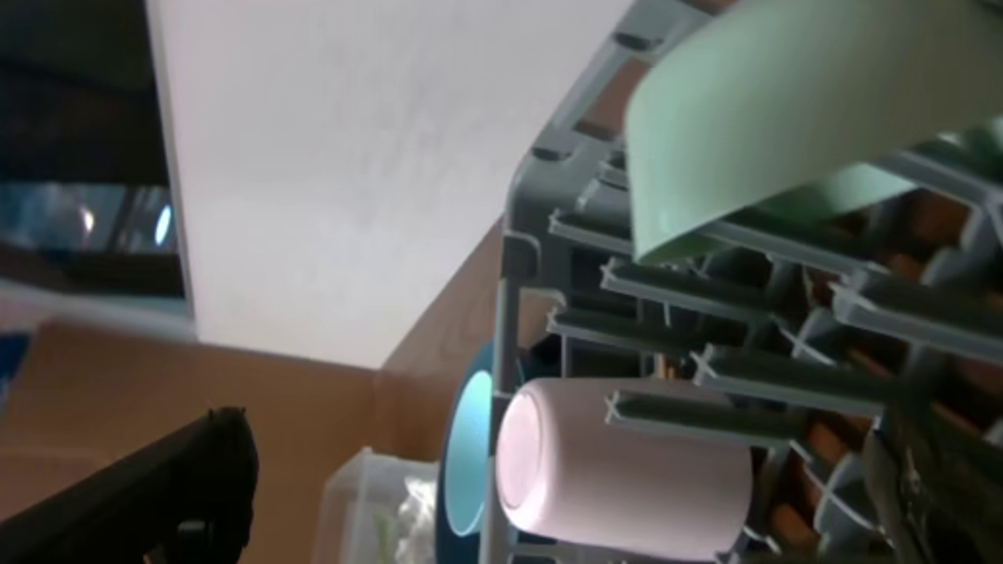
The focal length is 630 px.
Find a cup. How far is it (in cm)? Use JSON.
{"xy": [616, 464], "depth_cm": 22.3}
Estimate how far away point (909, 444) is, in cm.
8.5
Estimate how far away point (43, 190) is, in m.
0.94
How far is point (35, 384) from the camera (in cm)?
106.1
